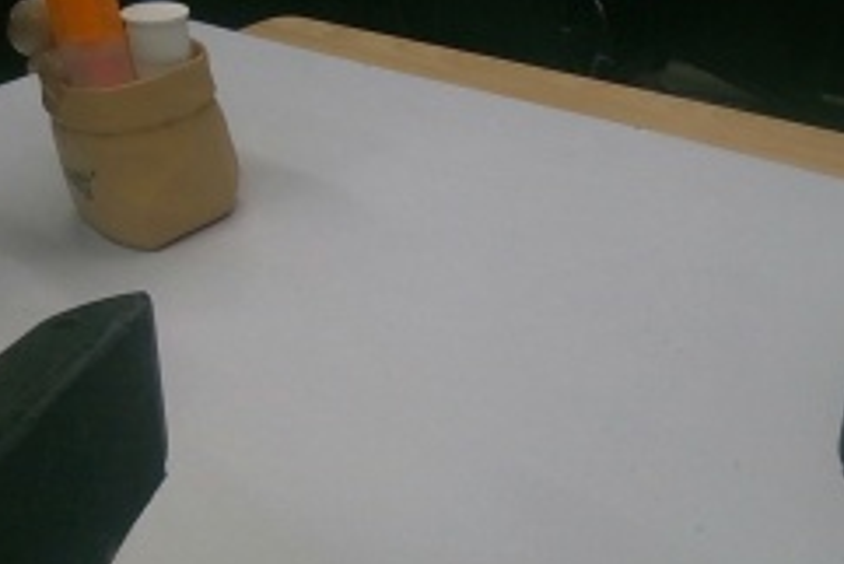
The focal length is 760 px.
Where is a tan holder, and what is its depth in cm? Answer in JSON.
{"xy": [145, 148], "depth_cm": 31.9}
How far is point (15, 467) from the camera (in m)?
0.063
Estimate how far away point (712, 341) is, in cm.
27.5
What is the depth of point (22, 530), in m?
0.064
